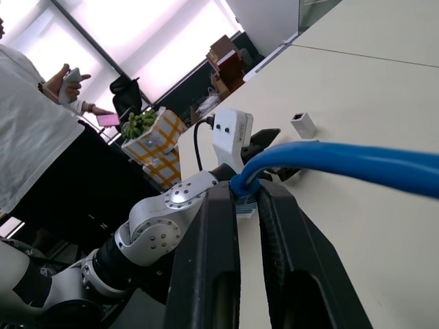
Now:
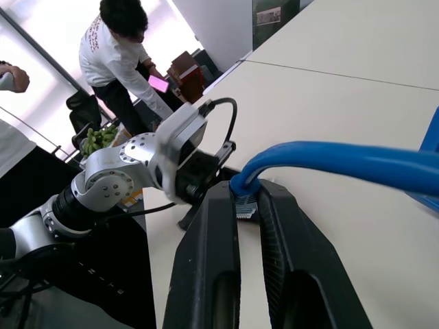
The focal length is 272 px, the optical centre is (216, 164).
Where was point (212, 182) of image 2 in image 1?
hidden
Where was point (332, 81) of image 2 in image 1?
[400, 81]
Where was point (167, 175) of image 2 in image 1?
hidden
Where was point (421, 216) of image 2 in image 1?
out of view
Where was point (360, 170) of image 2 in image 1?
on the gripper
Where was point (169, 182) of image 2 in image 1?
hidden
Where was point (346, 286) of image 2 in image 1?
on the gripper
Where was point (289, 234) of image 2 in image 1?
on the gripper
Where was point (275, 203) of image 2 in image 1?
on the gripper
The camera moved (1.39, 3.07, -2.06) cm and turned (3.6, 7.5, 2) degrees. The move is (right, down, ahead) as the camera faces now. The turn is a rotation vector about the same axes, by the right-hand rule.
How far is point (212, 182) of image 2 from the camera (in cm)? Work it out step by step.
Same point in image 1: hidden, so can't triangulate
Estimated depth ≈ 26.6 cm
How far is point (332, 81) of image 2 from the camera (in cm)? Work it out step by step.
Same point in image 1: (400, 81)
Lens distortion: small
With the camera's turn undone = (400, 81) rotated by (-3.6, -7.5, -2) degrees = (347, 99)
Shift in y = 99 − 81 = 18 px
Pixels from centre = 99 − 164 = -65 px
Depth = (focal length × move down − pixels from centre × move ahead) ÷ shift = (272 × 3.07 − (-65) × (-2.06)) ÷ 18 = (835.04 − 133.9) ÷ 18 = 701.14 ÷ 18 = 39.0 cm
